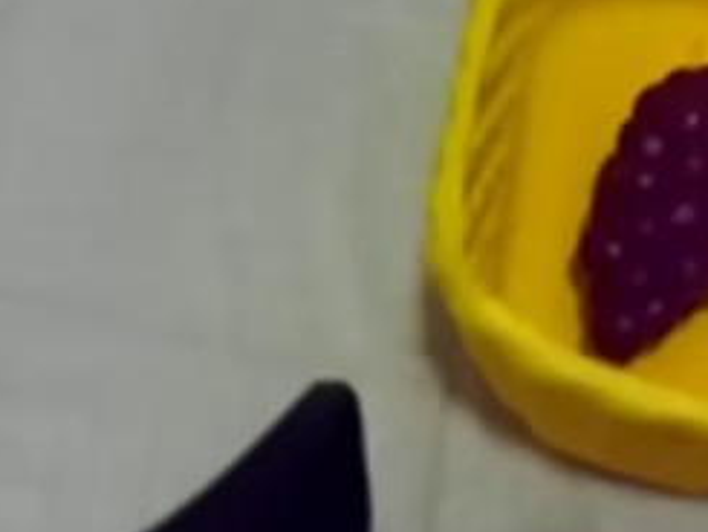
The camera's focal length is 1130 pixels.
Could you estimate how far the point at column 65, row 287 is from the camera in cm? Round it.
Approximately 37 cm

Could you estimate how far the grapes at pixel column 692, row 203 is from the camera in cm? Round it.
Approximately 33 cm

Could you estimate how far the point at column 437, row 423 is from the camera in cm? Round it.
Approximately 35 cm

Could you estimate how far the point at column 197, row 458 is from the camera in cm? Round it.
Approximately 35 cm

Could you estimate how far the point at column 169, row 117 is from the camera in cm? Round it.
Approximately 40 cm

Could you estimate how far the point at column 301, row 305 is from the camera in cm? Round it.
Approximately 37 cm

